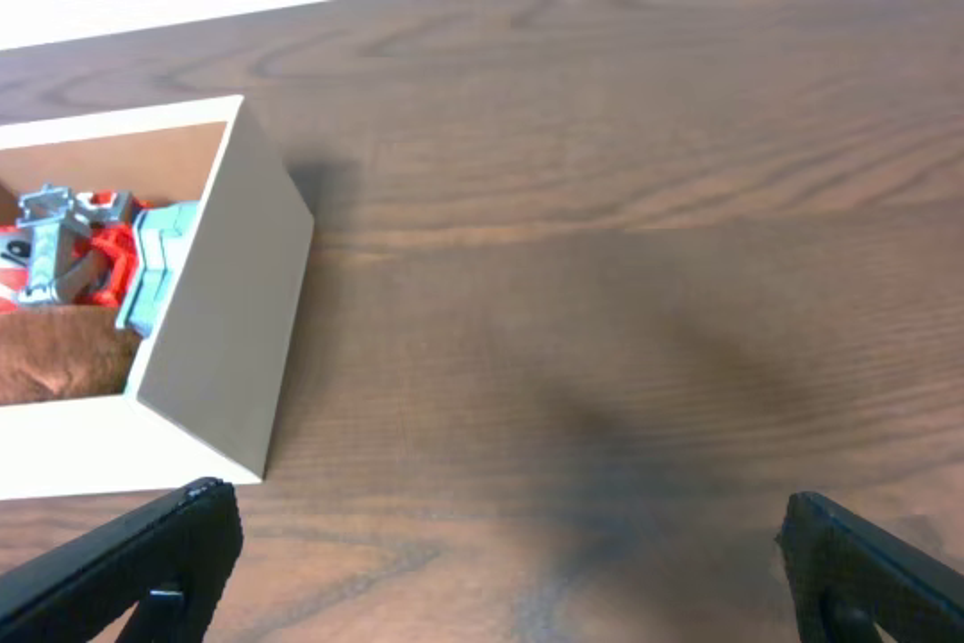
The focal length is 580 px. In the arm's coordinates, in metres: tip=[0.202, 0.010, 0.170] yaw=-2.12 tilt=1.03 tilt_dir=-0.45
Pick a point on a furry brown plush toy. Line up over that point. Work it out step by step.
Furry brown plush toy: at (36, 354)
Where the gripper would land: (572, 641)
Error right in the picture ≈ -0.236 m
Error up in the picture ≈ 0.110 m
Picture right, in the arm's axes = (cos(yaw), sin(yaw)) = (cos(-2.12), sin(-2.12)) = (-0.522, -0.853)
Picture up, in the arm's axes = (-sin(yaw), cos(yaw)) = (0.853, -0.522)
Move = error right * picture right + error up * picture up = -0.236 * (-0.522, -0.853) + 0.110 * (0.853, -0.522) = (0.217, 0.144) m
New position = tip + move = (0.202, 0.010) + (0.217, 0.144) = (0.419, 0.154) m
Distance to move = sqrt(0.217^2 + 0.144^2) = 0.260 m
Lined up before the move (within 0.02 m)? 0.260 >= 0.02, so no
